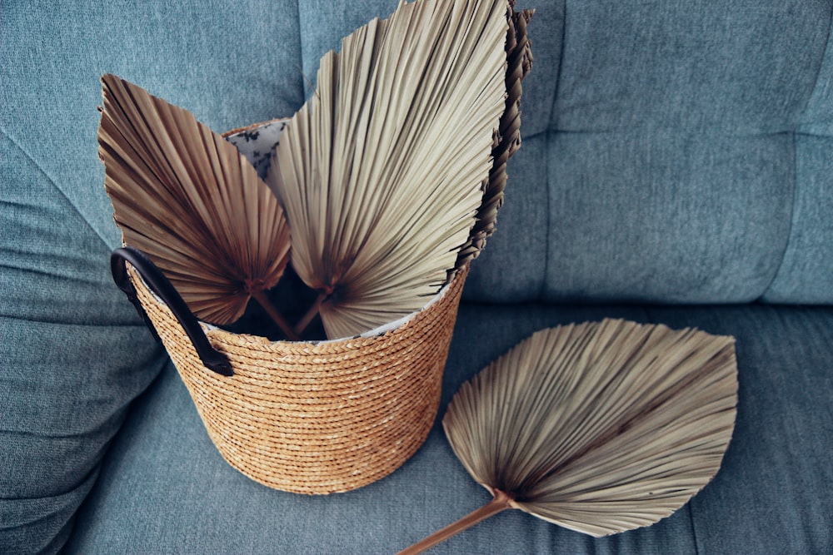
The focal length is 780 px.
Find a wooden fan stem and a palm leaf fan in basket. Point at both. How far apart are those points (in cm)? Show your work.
Wooden fan stem: pixel (275, 314), depth ≈ 79.7 cm
Palm leaf fan in basket: pixel (191, 204), depth ≈ 74.5 cm
Offset across the image ≈ 12.9 cm
Depth offset = 79.7 − 74.5 = 5.2 cm
Total distance = √(offset across the image² + depth offset²) = √(12.9² + 5.2²) = 13.9 cm
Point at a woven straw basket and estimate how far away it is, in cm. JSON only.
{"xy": [316, 395], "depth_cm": 67.1}
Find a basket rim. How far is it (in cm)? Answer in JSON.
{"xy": [334, 342], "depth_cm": 62.9}
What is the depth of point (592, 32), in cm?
83.1
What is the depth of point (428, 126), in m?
0.727
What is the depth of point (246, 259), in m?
0.788
